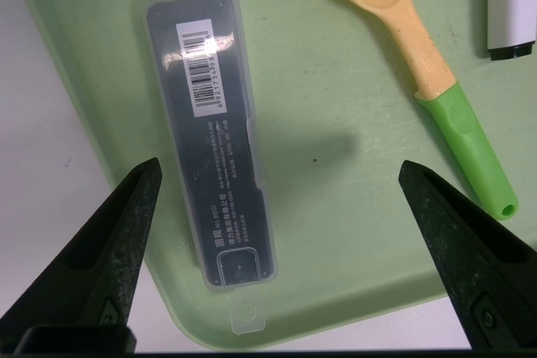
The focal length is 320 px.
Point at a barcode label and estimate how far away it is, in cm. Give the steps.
Position in the image: (198, 43)
Opposite edges: (193, 21), (212, 114)
Size in the image = √((212 − 193)² + (114 − 21)²) = 95 px
Physical size ≈ 3.4 cm
Depth = focal length × physical size / size in the image = 320 × 3.4 / 95 = 11.5 cm
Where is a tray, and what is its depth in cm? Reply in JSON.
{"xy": [343, 125], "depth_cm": 14.4}
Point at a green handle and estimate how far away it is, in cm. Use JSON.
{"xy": [449, 108], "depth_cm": 13.2}
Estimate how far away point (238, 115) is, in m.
0.125
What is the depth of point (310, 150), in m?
0.147
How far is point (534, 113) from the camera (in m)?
0.147
